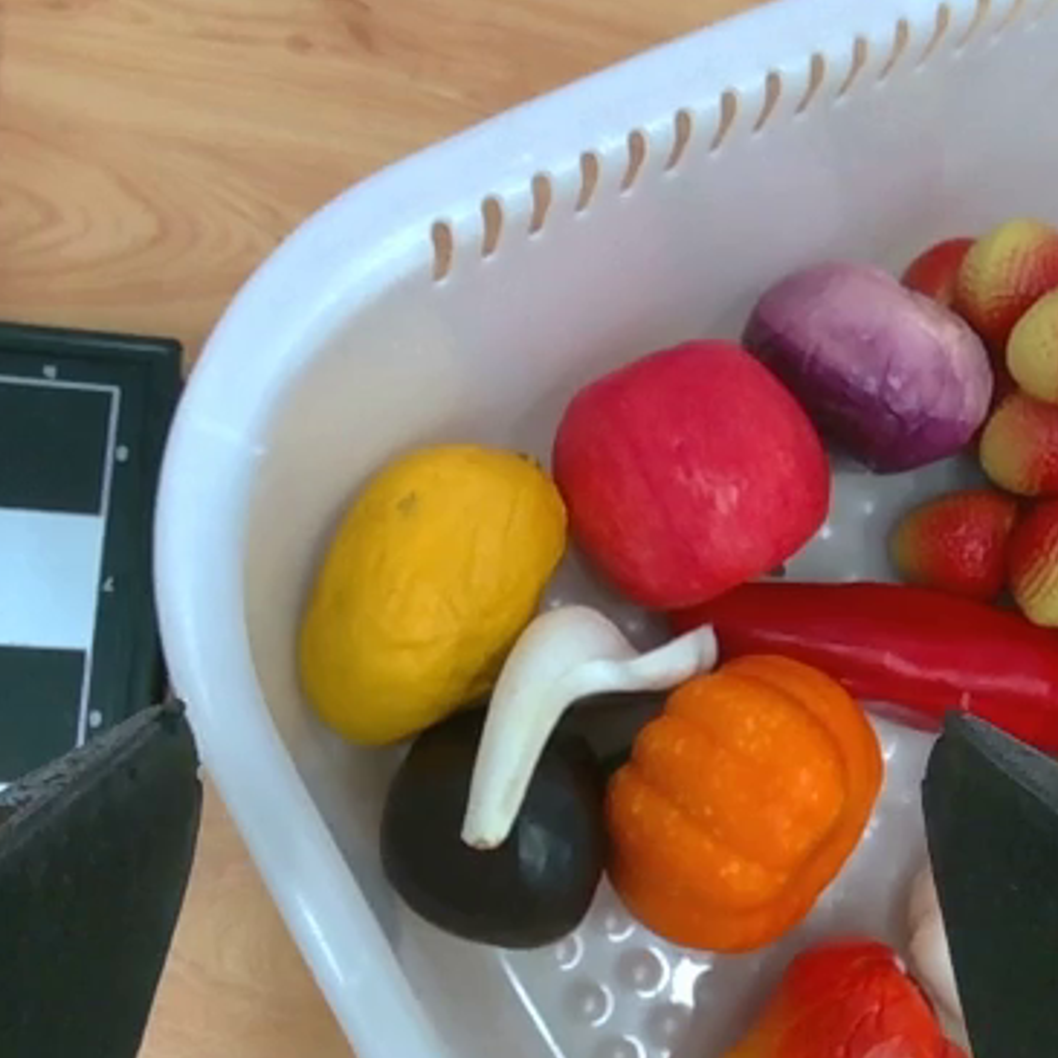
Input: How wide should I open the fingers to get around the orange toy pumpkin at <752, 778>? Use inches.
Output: 2.6 inches
